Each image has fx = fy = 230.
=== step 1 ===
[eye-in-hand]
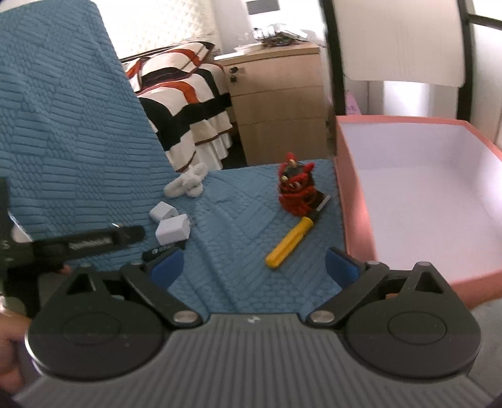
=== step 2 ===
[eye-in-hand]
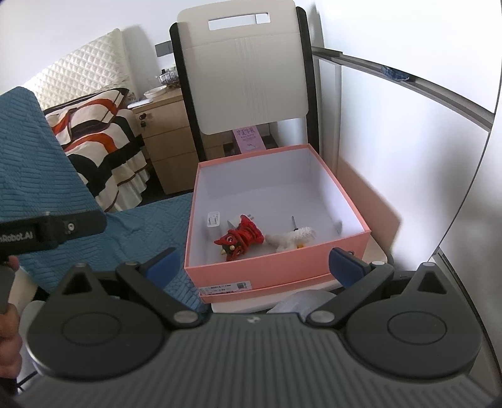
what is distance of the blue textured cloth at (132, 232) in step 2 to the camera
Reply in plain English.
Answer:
Around 0.582 metres.
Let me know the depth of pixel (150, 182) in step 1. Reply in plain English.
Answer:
Looks like 0.452 metres.
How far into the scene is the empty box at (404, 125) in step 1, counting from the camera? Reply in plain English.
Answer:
That's 0.356 metres.
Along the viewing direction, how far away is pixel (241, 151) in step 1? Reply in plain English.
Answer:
Its depth is about 1.224 metres.
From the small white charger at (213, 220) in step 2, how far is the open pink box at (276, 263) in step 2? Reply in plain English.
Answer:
They're about 0.210 metres apart.
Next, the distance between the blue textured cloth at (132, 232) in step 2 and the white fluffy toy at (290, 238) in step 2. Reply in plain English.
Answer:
~0.441 metres
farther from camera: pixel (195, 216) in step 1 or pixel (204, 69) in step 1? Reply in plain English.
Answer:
The more distant is pixel (204, 69) in step 1.
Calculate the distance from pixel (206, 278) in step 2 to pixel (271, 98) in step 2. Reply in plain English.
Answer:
My estimate is 0.447 metres.
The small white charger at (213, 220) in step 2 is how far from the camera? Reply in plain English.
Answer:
About 0.502 metres.
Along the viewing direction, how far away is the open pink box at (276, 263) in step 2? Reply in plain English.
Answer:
Roughly 0.340 metres from the viewpoint.
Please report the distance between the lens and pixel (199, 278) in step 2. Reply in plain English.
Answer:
About 0.341 metres.
